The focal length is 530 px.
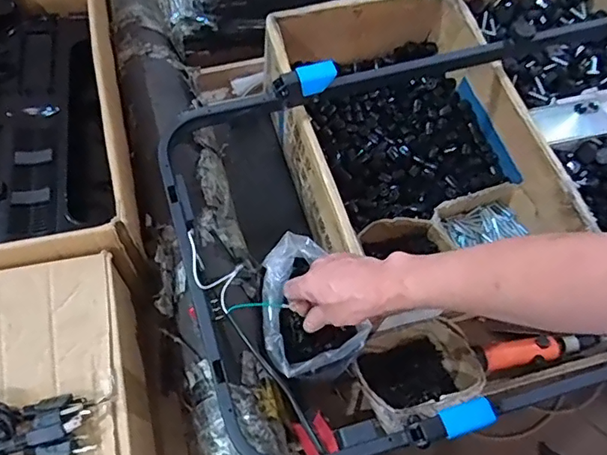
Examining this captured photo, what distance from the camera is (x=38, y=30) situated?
87.9cm

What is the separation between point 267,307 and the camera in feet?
2.218

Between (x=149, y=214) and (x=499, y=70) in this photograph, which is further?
(x=499, y=70)

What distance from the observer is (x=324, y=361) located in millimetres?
672

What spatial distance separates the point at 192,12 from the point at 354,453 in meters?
1.518

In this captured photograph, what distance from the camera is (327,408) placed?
826 millimetres

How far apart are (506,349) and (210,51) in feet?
4.816

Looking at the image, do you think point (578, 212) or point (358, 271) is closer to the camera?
point (358, 271)

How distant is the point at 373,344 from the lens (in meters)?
0.850

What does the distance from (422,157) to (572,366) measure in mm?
412

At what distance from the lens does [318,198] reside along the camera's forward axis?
0.790 meters

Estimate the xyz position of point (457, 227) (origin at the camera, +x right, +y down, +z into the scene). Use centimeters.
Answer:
(25.5, 0.1, 91.3)

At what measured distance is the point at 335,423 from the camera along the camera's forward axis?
0.809 meters

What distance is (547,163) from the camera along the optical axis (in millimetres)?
833

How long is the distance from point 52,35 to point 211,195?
18.16 inches

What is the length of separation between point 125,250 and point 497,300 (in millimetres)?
428

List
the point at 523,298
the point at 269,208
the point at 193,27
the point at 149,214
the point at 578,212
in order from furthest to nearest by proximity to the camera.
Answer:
the point at 193,27
the point at 269,208
the point at 578,212
the point at 149,214
the point at 523,298

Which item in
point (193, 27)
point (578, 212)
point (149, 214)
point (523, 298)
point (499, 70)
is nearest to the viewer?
point (523, 298)

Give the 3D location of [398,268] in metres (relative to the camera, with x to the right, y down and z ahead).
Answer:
(0.101, 0.045, 0.583)

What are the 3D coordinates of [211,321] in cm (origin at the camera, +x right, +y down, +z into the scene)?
(-10.9, 11.2, 61.5)

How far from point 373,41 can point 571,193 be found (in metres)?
0.460

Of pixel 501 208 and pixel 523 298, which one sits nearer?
pixel 523 298

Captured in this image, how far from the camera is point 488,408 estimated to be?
0.556 metres
